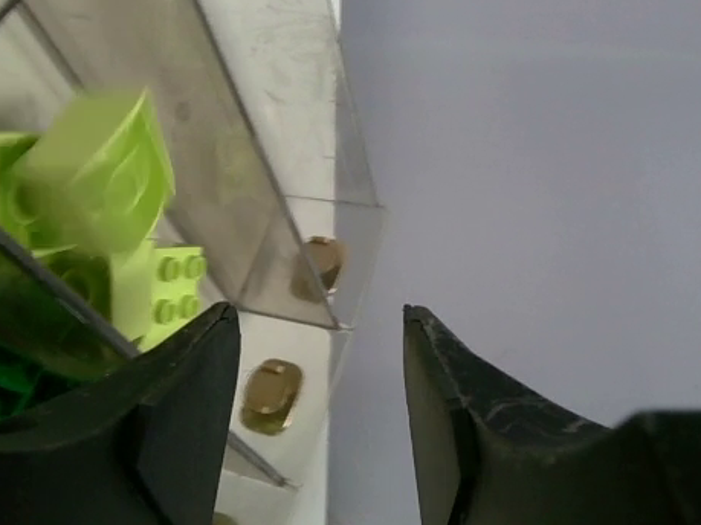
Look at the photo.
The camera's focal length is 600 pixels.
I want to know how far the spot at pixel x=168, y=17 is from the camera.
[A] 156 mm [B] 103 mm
[A]
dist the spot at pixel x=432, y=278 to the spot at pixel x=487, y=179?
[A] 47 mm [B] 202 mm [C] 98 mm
[C]
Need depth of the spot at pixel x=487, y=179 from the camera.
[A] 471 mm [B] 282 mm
[A]
